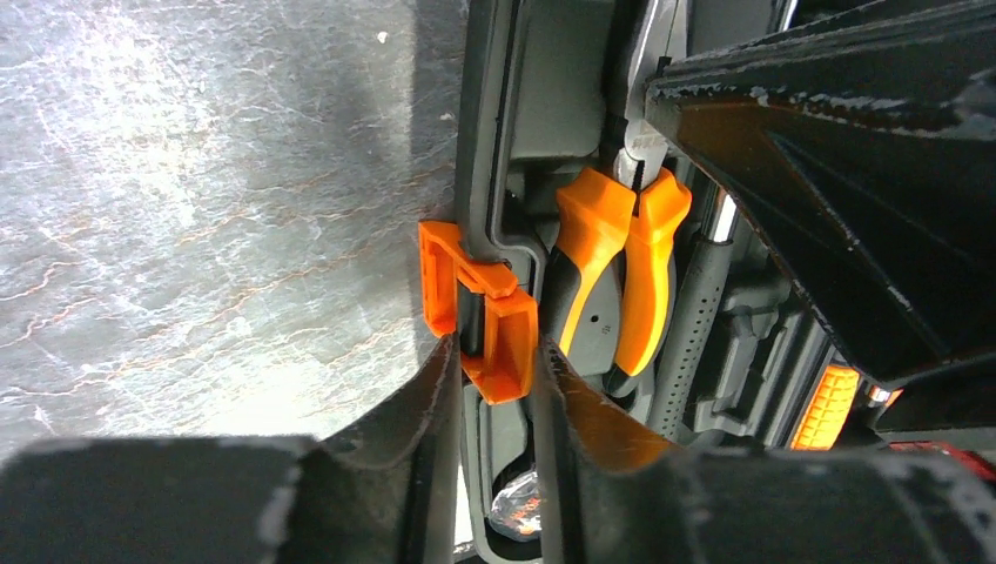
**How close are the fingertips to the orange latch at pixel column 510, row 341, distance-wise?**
0.6 in, roughly.

